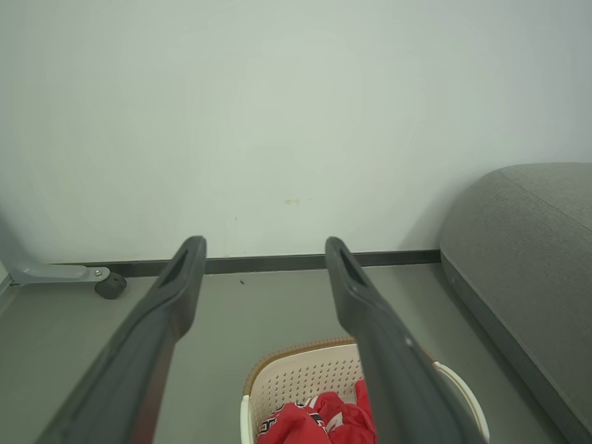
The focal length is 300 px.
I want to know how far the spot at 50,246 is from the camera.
about 0.608 m

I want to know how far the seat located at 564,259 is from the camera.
about 0.486 m

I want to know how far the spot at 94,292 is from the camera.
about 0.642 m

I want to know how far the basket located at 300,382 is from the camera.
about 0.477 m

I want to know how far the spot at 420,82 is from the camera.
about 0.579 m

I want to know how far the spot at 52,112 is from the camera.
about 0.472 m

